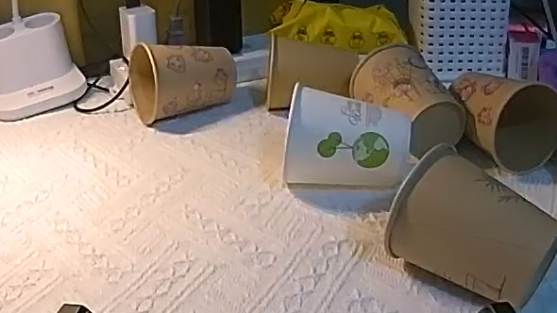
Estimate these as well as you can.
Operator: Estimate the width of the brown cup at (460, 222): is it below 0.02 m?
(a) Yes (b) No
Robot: b
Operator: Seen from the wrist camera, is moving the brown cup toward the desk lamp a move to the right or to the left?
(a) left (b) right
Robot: a
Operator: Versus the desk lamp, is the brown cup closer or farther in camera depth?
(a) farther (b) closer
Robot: b
